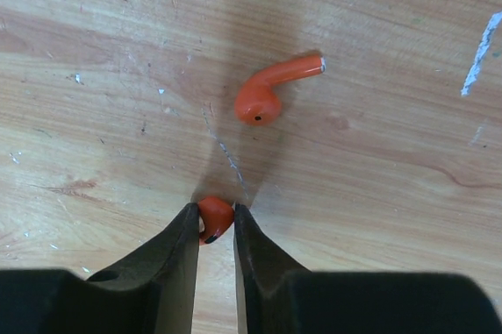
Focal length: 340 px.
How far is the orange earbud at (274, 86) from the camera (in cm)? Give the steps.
True span ~ 2.9 cm
Endpoints: (240, 120), (305, 56)
Span in pixels = sqrt((305 - 240)**2 + (120 - 56)**2) = 91 px
Depth = focal length * true span / span in pixels = 340 * 2.9 / 91 = 10.8 cm
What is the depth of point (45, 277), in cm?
3.4
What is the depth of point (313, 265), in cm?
16.9
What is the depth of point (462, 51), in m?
0.107
